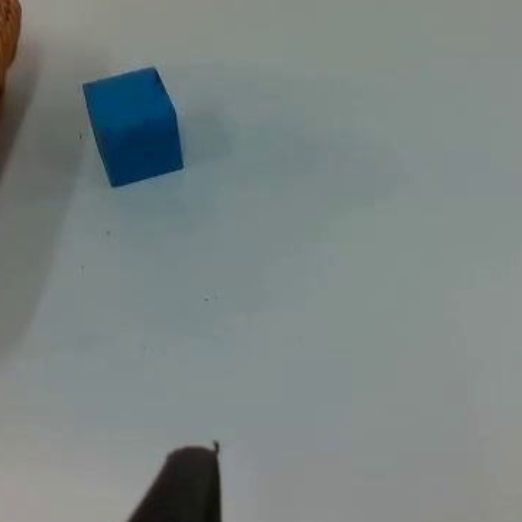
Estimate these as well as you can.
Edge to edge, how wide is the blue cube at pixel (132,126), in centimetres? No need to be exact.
About 5 cm.
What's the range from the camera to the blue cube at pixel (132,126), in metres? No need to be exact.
About 0.53 m.
